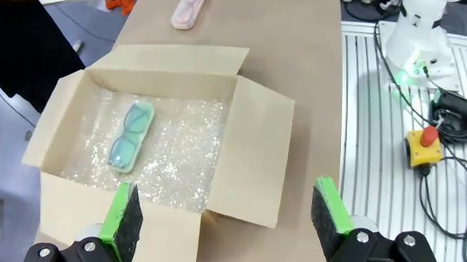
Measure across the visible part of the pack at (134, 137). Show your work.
Actual span: about 5.0 cm
Opposite edges: (121, 131), (143, 141)
Span in the image = sqrt((143 - 121)^2 + (141 - 131)^2) = 24 px
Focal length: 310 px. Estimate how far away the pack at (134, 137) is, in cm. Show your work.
Distance = focal length * actual span / span in the image = 310 * 5.0 / 24 = 64.6 cm
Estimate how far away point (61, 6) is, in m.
2.72
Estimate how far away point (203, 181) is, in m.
0.56
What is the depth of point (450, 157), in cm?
61.5
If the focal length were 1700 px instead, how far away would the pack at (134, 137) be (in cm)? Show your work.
Distance = focal length * actual span / span in the image = 1700 * 5.0 / 24 = 354.2 cm
